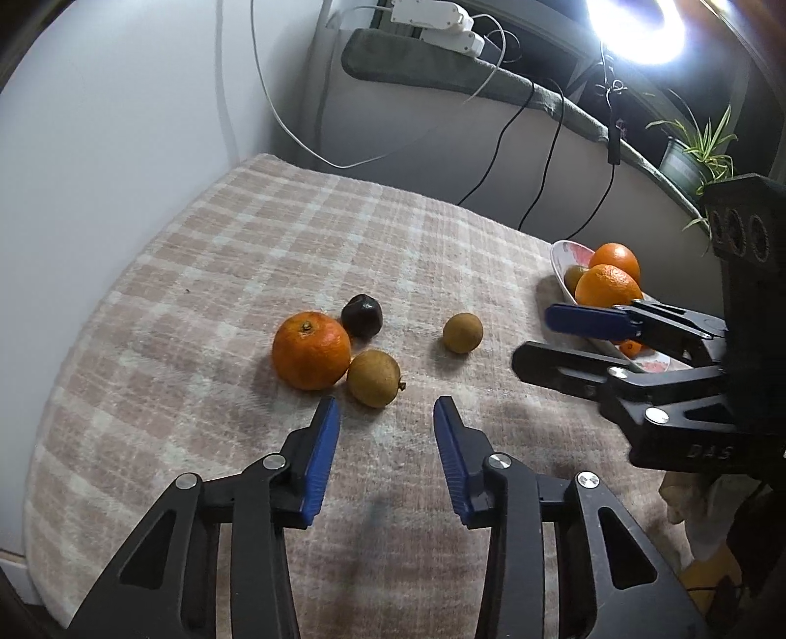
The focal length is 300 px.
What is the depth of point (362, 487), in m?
0.121
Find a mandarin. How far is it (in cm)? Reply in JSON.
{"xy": [311, 350], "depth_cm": 13.2}
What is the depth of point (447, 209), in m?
0.311
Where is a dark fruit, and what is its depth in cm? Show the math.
Position in the image: (362, 315)
Edges: (349, 300), (375, 335)
Size in the image = sqrt((375 - 349)^2 + (335 - 300)^2) = 44 px
Actual size ≈ 2.5 cm
Depth = focal length * actual size / size in the image = 300 * 2.5 / 44 = 17.0 cm
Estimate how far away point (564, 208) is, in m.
0.428
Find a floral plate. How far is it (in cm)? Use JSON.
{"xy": [561, 260], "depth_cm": 26.9}
